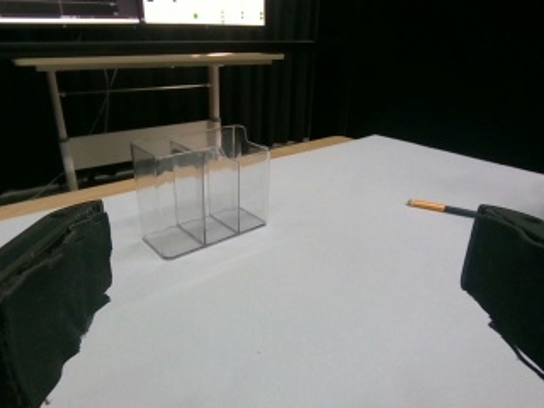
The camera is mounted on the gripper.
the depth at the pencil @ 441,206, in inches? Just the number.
18.4
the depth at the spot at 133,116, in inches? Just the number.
79.7
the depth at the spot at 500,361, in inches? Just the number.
10.0
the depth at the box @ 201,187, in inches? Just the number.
13.2
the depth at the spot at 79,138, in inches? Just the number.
63.6
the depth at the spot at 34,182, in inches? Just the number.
79.5
